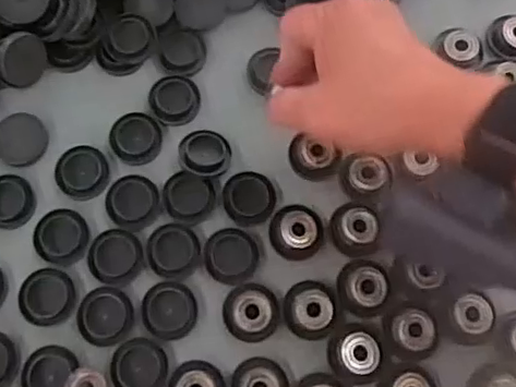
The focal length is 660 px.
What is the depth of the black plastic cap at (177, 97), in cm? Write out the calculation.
Edge pixels: (147, 100), (201, 100)
True size ≈ 3.4 cm
Size in the image = 201 - 147 = 54 px
Distance = focal length · true size / size in the image = 660 · 3.4 / 54 = 41.6 cm
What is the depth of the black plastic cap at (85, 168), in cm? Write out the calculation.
Edge pixels: (54, 172), (110, 172)
True size ≈ 3.4 cm
Size in the image = 110 - 54 = 56 px
Distance = focal length · true size / size in the image = 660 · 3.4 / 56 = 40.1 cm
